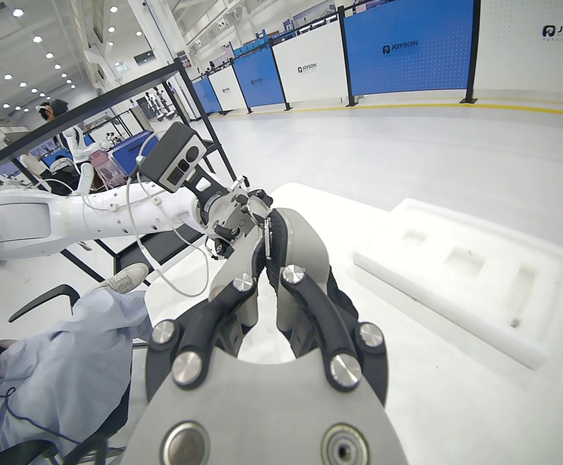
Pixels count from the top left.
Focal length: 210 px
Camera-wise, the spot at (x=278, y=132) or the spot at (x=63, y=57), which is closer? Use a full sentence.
Of the spot at (x=278, y=132) and the spot at (x=63, y=57), the lower depth value goes to the spot at (x=278, y=132).

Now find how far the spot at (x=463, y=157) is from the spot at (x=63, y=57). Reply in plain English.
Straight-line distance, the spot at (x=63, y=57) to the spot at (x=463, y=157): 26.2 ft.

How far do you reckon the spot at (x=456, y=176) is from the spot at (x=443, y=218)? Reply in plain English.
Straight-line distance, the spot at (x=456, y=176) to the spot at (x=443, y=218): 4.7 ft.

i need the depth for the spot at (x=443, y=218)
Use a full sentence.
Measured from the camera, the spot at (x=443, y=218) is 1.3 ft away.

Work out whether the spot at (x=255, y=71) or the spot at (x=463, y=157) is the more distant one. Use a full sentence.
Ranking the spot at (x=255, y=71) and the spot at (x=463, y=157) by depth, the farther comes out as the spot at (x=255, y=71).

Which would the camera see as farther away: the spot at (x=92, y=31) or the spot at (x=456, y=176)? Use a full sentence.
Measured from the camera, the farther of the spot at (x=92, y=31) and the spot at (x=456, y=176) is the spot at (x=92, y=31).

